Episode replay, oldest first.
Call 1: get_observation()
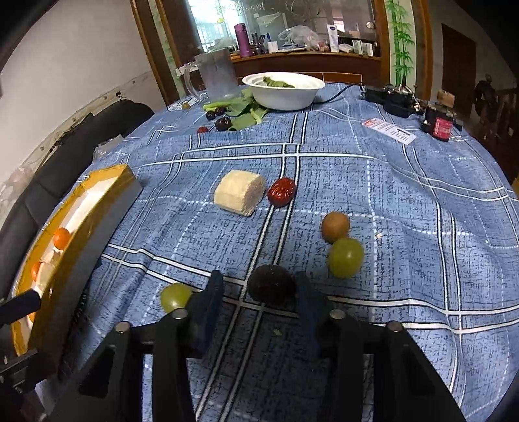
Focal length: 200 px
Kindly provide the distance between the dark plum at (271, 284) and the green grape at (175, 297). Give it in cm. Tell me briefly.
6.2 centimetres or so.
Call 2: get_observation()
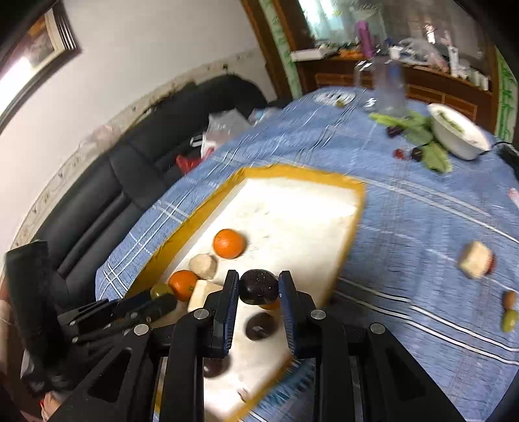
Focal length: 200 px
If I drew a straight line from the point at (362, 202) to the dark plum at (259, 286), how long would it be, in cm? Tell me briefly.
Best guess: 13.3 centimetres.
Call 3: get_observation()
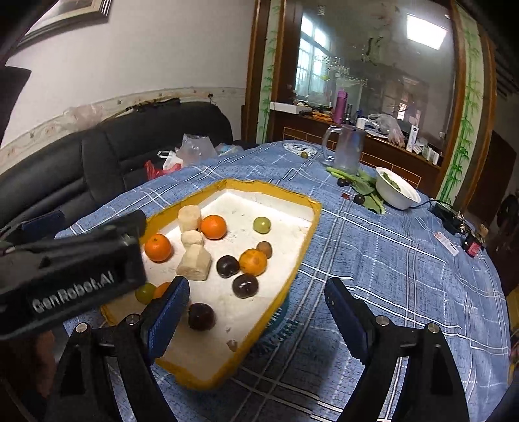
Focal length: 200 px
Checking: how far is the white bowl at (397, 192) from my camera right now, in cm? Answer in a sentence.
It's roughly 36.9 centimetres from the lens.
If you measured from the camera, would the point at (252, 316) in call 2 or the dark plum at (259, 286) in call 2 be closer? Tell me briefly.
Going with the dark plum at (259, 286) in call 2.
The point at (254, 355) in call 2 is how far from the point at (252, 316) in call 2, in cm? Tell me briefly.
Straight line: 3.9 centimetres.
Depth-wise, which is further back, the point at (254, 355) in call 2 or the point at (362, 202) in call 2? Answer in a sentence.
The point at (362, 202) in call 2 sits farther back.
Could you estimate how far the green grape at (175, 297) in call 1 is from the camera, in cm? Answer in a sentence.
I'd say 11.3 centimetres.
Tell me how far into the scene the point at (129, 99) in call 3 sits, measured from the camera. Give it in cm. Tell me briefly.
Looks like 85.0 centimetres.
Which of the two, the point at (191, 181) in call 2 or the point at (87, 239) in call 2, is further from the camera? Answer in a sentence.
I think the point at (87, 239) in call 2.
